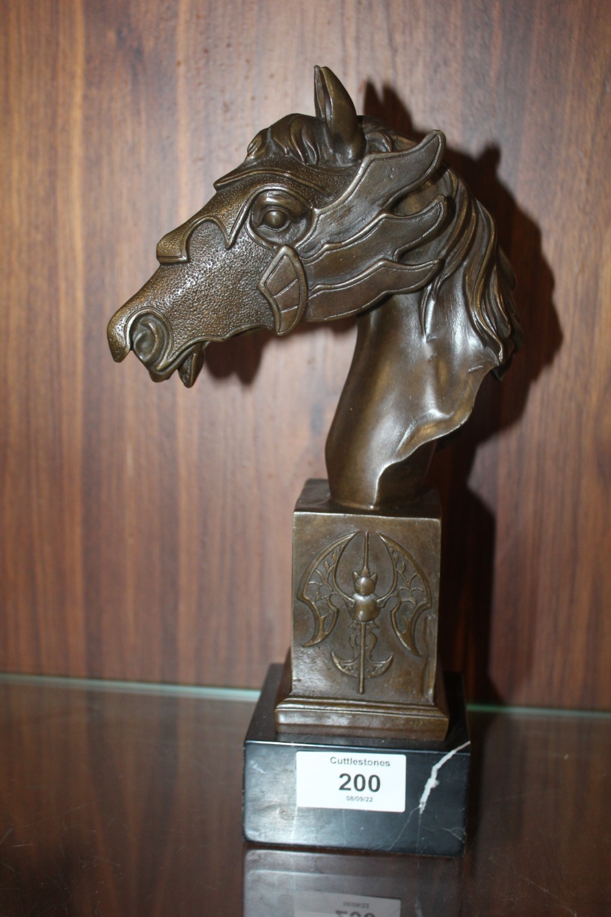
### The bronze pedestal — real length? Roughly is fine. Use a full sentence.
The true length of the bronze pedestal, not its pixel size, is 9 cm.

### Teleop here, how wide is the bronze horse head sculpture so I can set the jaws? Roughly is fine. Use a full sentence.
To fit around the bronze horse head sculpture, the fingers should spread 14 cm.

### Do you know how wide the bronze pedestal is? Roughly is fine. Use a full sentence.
The span of the bronze pedestal from edge to edge is 6 cm.

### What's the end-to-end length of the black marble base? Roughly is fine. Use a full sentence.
The maximum extent of the black marble base is roughly 9 cm.

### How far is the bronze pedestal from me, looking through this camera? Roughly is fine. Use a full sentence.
The camera is separated from the bronze pedestal by 55 cm.

